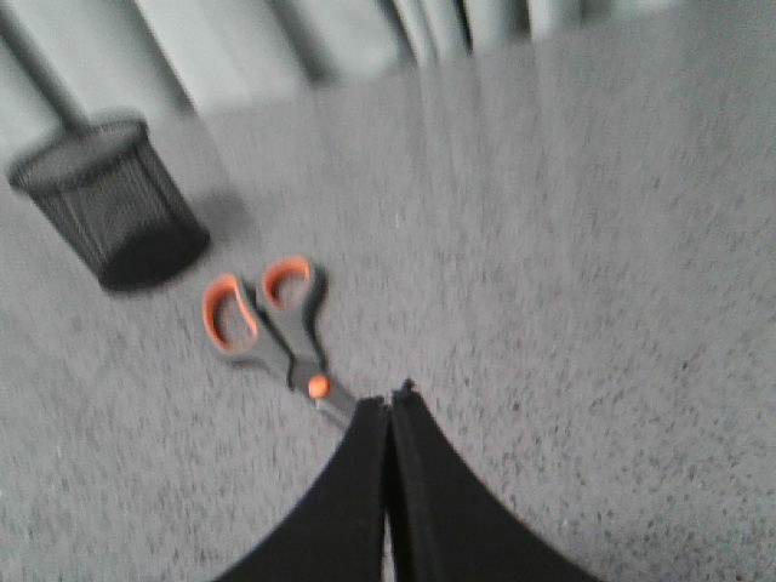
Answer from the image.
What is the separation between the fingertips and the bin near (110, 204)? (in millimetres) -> 324mm
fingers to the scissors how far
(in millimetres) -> 229mm
